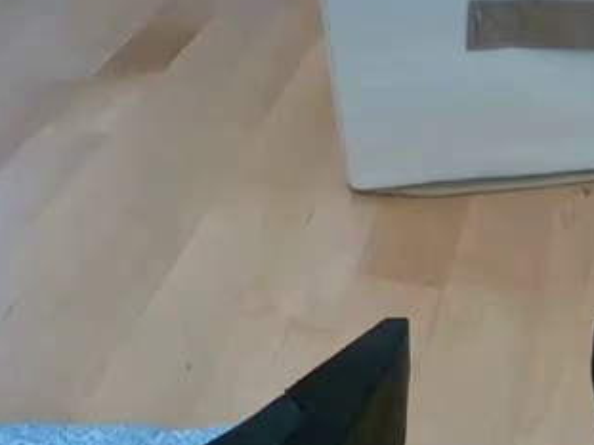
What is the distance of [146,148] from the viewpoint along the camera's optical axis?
1.379ft

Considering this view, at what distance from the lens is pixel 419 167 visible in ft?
1.147

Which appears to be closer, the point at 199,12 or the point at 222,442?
the point at 222,442

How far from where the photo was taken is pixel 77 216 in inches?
15.18

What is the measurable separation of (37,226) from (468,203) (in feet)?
0.804

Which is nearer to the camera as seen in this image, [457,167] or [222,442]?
[222,442]

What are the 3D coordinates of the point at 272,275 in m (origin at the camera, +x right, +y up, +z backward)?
(-0.011, -0.028, -0.334)

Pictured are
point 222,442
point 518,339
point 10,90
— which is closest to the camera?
point 222,442

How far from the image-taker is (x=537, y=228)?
0.325m

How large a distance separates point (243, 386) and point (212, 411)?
0.017 meters

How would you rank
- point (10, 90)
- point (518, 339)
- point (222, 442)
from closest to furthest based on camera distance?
point (222, 442) → point (518, 339) → point (10, 90)

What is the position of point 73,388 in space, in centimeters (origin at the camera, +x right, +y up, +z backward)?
(-10.0, -7.7, -30.7)

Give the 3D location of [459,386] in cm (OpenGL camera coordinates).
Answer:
(7.4, -7.5, -27.1)

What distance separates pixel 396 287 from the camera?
12.37 inches

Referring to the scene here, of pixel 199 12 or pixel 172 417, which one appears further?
pixel 199 12

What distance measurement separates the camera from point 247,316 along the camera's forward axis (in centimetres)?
31.8

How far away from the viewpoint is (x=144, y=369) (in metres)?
0.308

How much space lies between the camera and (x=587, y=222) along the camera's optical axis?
323 mm

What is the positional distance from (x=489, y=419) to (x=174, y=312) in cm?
16.4

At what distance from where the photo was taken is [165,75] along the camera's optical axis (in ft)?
1.560

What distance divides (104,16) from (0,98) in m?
0.115

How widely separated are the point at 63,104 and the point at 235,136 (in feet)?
0.428

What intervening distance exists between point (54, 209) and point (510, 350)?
0.272 m
